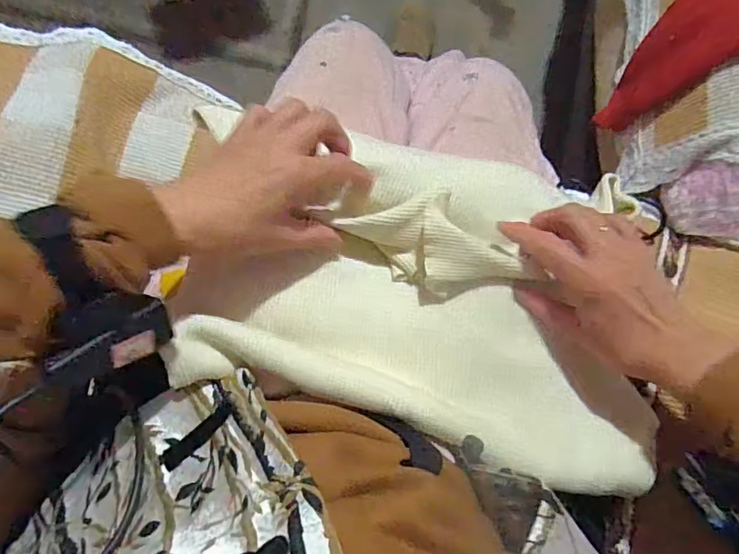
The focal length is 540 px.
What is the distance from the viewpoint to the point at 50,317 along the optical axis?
0.273 m

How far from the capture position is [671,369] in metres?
0.348

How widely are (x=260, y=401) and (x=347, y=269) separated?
128 mm

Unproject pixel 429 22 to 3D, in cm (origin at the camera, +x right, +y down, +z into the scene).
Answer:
(10.4, -43.7, 92.2)

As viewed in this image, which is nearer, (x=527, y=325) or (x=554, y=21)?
(x=527, y=325)

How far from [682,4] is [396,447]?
501mm

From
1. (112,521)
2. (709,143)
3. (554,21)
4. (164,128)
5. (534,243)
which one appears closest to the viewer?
(112,521)

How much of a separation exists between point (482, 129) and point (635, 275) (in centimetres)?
20.0

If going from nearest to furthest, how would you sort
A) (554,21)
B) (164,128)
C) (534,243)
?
(534,243) < (164,128) < (554,21)

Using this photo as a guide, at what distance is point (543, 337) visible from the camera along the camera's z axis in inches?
16.00

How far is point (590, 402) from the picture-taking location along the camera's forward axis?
39.7cm

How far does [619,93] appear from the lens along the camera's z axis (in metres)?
0.556

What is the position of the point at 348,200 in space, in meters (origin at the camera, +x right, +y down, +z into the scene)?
(-0.016, -0.059, 0.414)

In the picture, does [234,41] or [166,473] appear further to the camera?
[234,41]

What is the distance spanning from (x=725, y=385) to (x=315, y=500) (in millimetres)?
246

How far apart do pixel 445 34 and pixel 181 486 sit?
0.972 metres

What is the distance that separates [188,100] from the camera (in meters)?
0.533

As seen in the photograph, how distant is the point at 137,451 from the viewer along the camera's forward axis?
13.50 inches

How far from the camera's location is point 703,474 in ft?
1.088

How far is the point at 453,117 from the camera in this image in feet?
1.607

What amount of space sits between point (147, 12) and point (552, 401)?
1018mm

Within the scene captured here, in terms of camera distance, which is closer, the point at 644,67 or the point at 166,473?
the point at 166,473

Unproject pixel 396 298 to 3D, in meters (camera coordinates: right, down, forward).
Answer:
(0.021, 0.016, 0.413)
